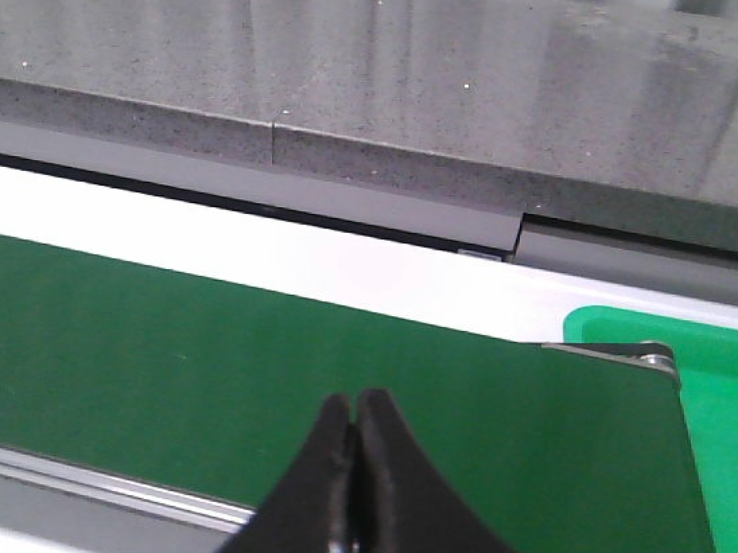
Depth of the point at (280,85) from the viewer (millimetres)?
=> The point at (280,85) appears at a camera distance of 607 mm.
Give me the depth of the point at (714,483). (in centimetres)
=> The point at (714,483) sits 41.2 cm from the camera.
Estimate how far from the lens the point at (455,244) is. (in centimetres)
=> Seen from the camera, the point at (455,244) lies at a depth of 59.1 cm.
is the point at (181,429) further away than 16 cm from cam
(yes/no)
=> Yes
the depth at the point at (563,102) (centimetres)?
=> The distance from the camera to the point at (563,102) is 64.4 cm.
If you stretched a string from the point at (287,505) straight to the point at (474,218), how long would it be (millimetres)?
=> Measured point to point, the point at (287,505) and the point at (474,218) are 506 mm apart.
